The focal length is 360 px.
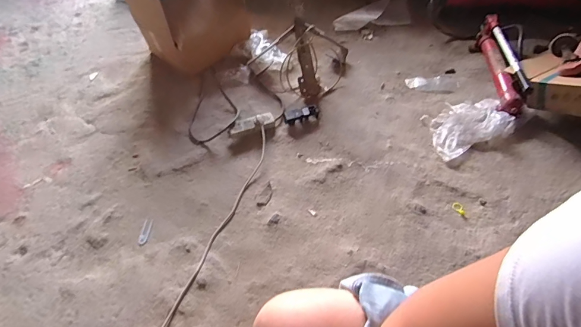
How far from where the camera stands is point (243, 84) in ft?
4.784

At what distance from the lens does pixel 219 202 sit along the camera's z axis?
1121 mm

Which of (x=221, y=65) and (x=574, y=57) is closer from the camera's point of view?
(x=574, y=57)

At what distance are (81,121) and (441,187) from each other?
134.6 centimetres

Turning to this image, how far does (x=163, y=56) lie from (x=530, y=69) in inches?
56.50

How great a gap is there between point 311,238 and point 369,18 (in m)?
1.153

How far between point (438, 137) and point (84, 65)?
156.7 cm

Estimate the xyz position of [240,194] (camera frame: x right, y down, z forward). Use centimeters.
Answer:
(-15.9, 9.9, 112.9)

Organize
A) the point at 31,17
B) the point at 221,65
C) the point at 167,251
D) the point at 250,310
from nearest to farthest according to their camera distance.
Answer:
1. the point at 250,310
2. the point at 167,251
3. the point at 221,65
4. the point at 31,17

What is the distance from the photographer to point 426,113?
49.44 inches

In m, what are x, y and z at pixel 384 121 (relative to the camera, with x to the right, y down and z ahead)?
(0.331, -0.148, 1.265)

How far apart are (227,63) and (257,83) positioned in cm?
18.8

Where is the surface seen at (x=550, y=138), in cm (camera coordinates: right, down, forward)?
(85.7, -8.1, 117.7)

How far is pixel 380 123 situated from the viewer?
4.119 feet

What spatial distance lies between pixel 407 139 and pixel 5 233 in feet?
4.257

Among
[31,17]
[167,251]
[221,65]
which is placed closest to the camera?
[167,251]

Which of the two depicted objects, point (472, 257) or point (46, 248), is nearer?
point (472, 257)

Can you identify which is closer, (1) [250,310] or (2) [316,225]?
(1) [250,310]

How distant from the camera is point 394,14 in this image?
168.0 centimetres

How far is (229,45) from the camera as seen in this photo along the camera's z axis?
1.561 m

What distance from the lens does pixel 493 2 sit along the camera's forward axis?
158.1 centimetres

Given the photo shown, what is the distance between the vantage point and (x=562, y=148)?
108.1 centimetres

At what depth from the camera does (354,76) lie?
1437 millimetres
